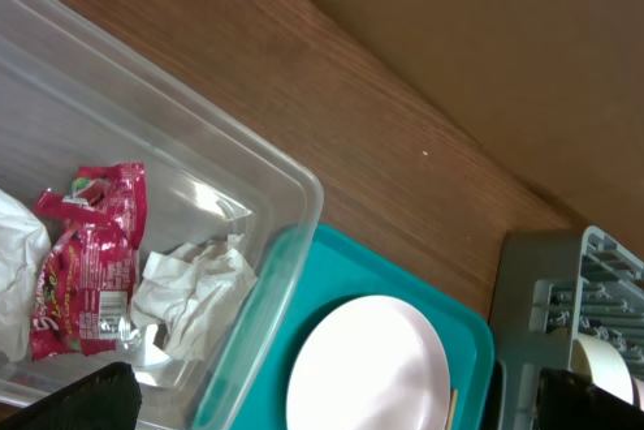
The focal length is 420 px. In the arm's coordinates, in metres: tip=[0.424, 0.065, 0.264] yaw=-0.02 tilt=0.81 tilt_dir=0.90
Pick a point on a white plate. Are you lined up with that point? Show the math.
White plate: pixel (370, 377)
Spot straight below the gripper: (155, 326)
Offset right in the image ≈ 0.201 m
Offset up in the image ≈ -0.053 m
Image right, in the arm's axes = (cos(yaw), sin(yaw)) = (cos(-0.02), sin(-0.02)) = (1.000, -0.020)
Image up, in the arm's axes = (-sin(yaw), cos(yaw)) = (0.020, 1.000)
Move = offset right · image right + offset up · image up = 0.201 · (1.000, -0.020) + (-0.053) · (0.020, 1.000) = (0.200, -0.057) m
Target = tip + move = (0.424, 0.065) + (0.200, -0.057) = (0.624, 0.008) m
Length of the move = √(0.200² + (-0.057)²) = 0.208 m
Lined up (within 0.02 m)? 0.208 ≥ 0.02, so no
